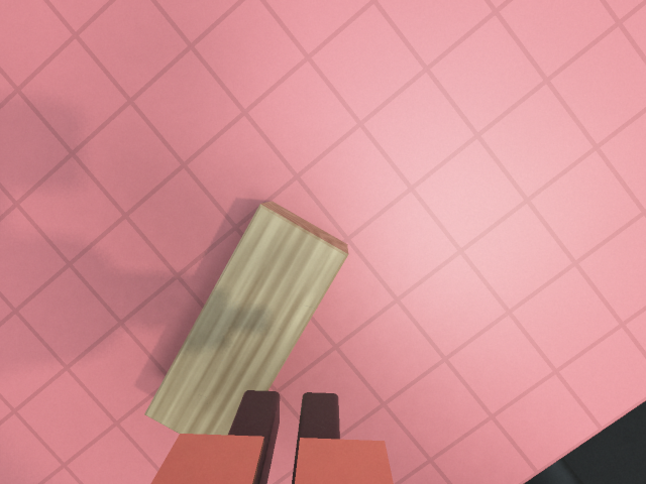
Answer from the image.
| true distance the spot at (591,216) to the block at (248,321) | 22.7 centimetres |
| camera depth of the block at (248,321) | 25.7 centimetres |
| depth to the spot at (107,49) | 28.5 centimetres |
| measured depth of the spot at (591,216) | 28.7 centimetres |
